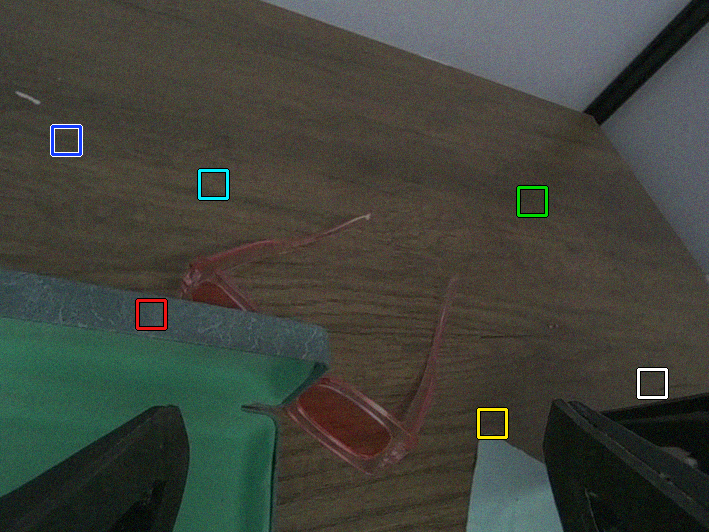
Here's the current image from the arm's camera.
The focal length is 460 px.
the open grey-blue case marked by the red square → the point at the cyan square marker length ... 0.176 meters
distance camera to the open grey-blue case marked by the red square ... 0.155 meters
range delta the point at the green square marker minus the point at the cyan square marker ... 0.176 meters
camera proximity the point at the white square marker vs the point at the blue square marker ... The point at the blue square marker
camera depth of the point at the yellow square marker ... 0.296 meters
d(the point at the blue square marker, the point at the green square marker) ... 0.425 meters
